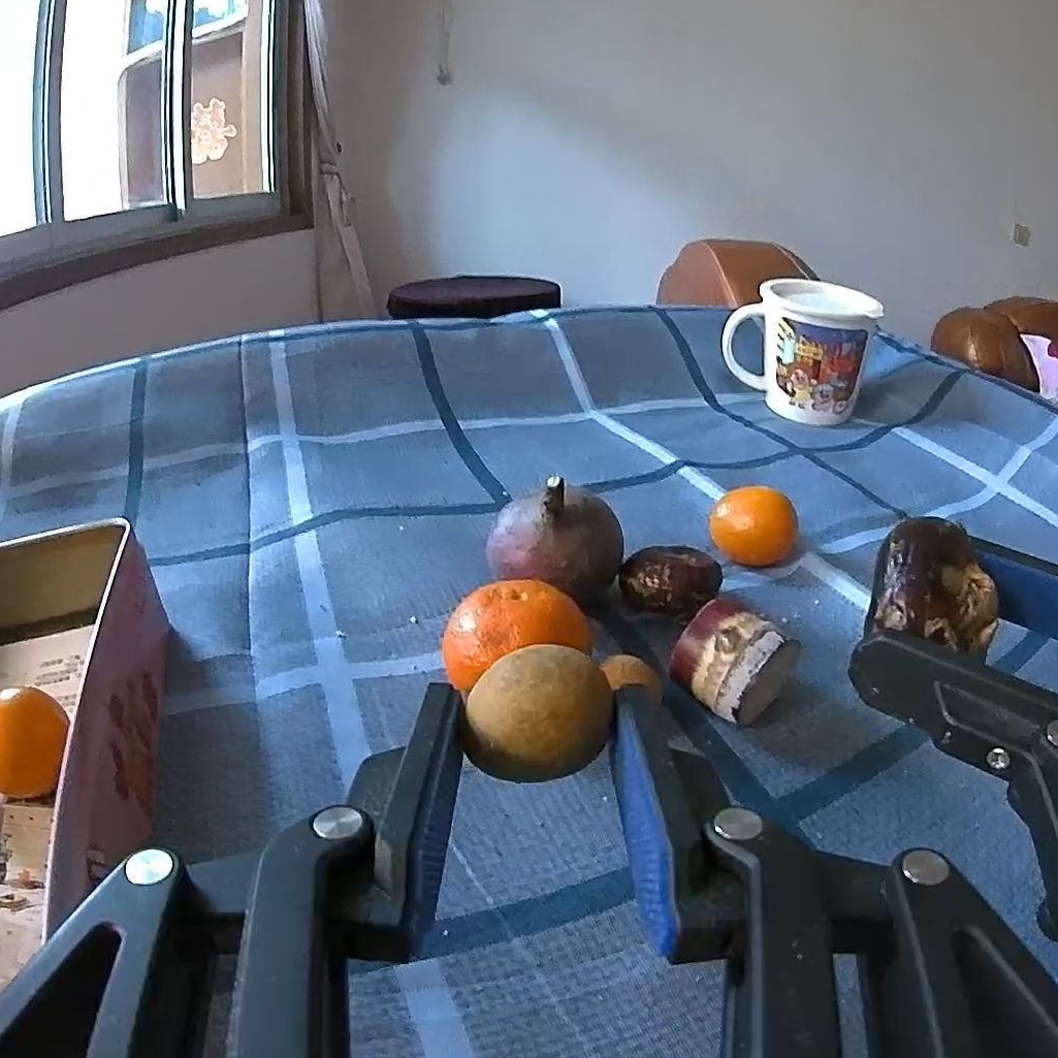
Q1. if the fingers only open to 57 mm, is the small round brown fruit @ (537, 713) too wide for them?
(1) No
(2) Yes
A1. 1

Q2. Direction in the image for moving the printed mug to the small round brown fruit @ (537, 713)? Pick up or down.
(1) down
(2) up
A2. 1

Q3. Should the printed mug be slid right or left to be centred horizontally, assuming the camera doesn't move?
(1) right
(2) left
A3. 2

